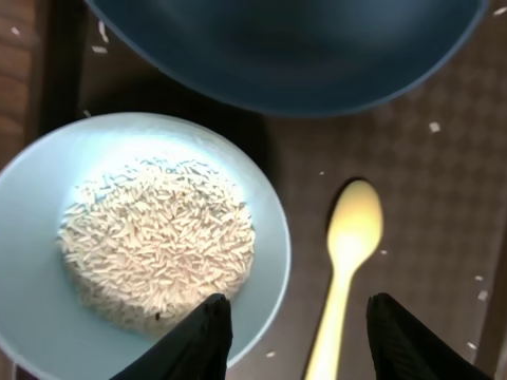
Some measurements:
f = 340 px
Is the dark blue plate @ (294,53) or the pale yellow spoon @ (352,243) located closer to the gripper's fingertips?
pale yellow spoon
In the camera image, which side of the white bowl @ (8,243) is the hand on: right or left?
right
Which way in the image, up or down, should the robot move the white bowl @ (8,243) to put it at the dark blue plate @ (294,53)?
up
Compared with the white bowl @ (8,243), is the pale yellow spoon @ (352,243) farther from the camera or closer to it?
farther
